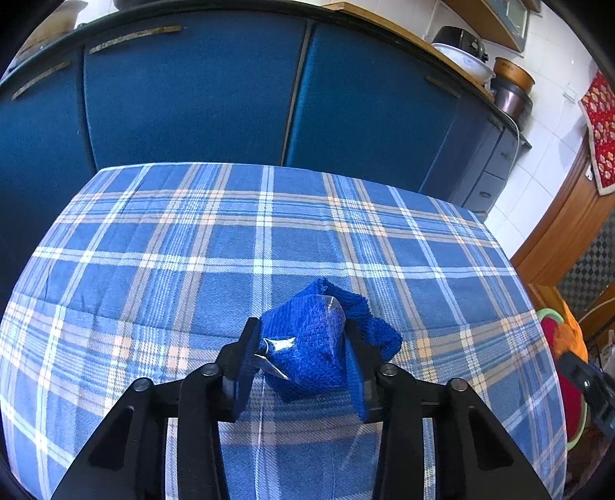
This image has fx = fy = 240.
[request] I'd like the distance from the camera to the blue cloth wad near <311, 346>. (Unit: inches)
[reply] About 3.7 in.
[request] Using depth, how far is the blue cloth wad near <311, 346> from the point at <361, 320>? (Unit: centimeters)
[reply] About 3.8 cm.
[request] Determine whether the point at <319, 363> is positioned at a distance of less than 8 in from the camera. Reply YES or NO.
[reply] YES.
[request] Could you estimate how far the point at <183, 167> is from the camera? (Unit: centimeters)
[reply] About 23.6 cm.
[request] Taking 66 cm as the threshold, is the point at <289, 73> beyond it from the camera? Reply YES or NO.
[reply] NO.
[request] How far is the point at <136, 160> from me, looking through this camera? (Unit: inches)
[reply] About 12.6 in.
